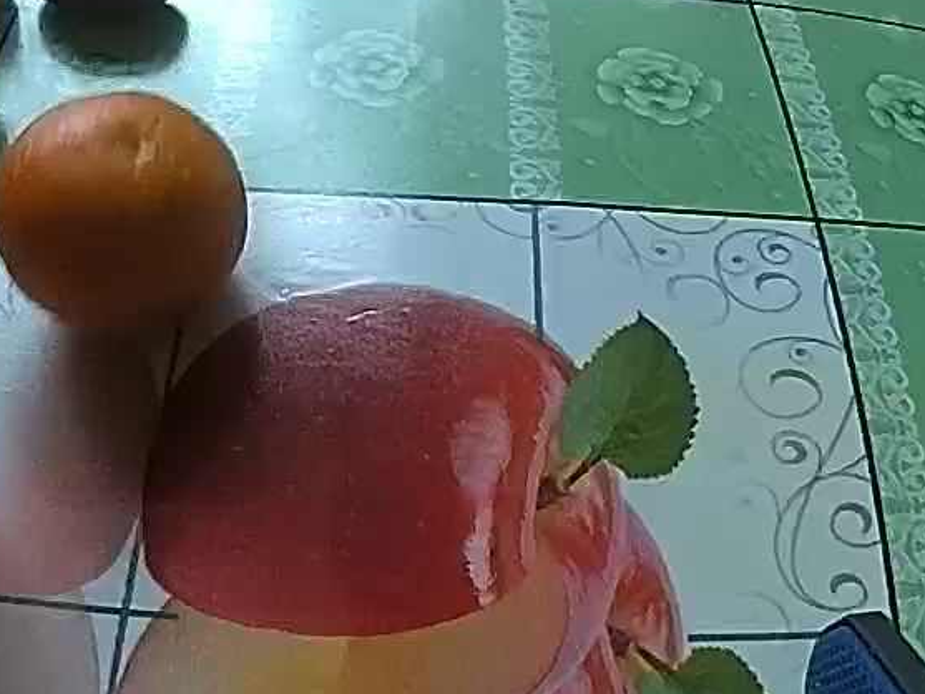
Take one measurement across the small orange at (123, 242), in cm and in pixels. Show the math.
Actual span ≈ 3.1 cm
Edge pixels: (94, 95), (141, 328)
Apparent span = √((141 − 94)² + (328 − 95)²) = 238 px
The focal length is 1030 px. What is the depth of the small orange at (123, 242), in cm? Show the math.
Distance = focal length × actual span / apparent span = 1030 × 3.1 / 238 = 13.4 cm
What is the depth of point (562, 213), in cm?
15.4
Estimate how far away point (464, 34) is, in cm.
17.9
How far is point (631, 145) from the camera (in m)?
0.163
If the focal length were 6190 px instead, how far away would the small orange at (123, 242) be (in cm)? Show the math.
Distance = focal length × actual span / apparent span = 6190 × 3.1 / 238 = 80.6 cm
